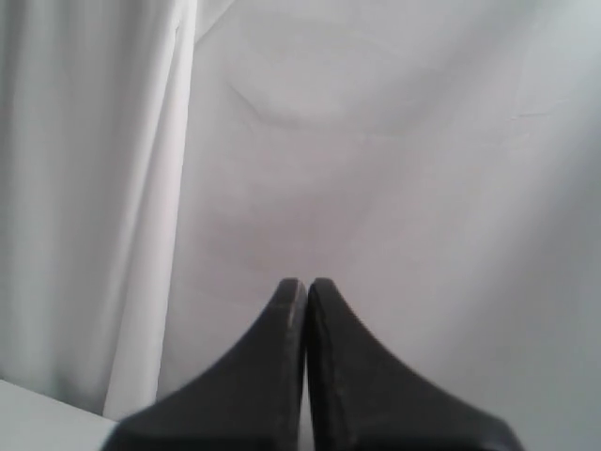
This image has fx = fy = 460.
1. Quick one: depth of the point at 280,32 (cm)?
65.9
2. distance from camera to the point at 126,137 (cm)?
69.1
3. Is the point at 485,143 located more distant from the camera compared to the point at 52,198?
no
